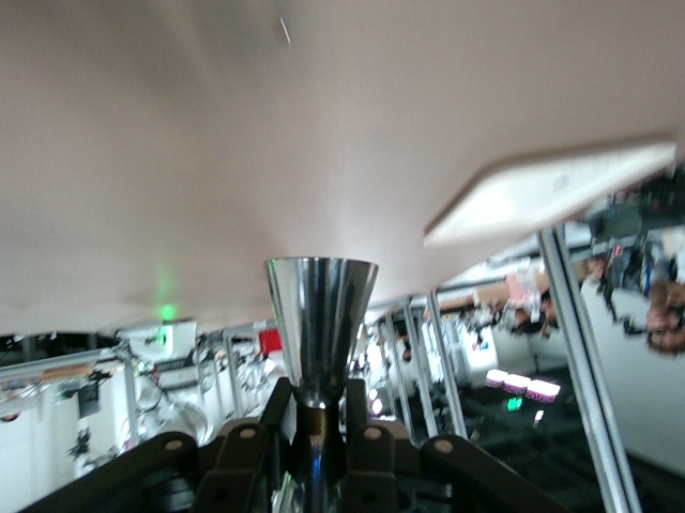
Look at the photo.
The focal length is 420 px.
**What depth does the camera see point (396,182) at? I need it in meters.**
I'd say 0.414 meters.

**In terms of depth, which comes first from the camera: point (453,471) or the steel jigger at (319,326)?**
Looks like point (453,471).

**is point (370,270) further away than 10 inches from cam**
no

